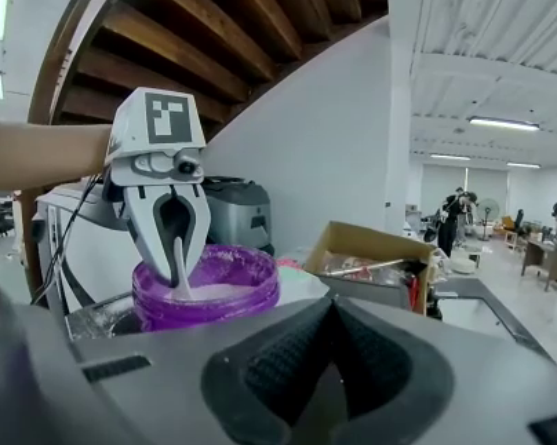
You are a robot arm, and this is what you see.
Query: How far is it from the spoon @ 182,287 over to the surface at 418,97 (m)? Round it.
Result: 3.5
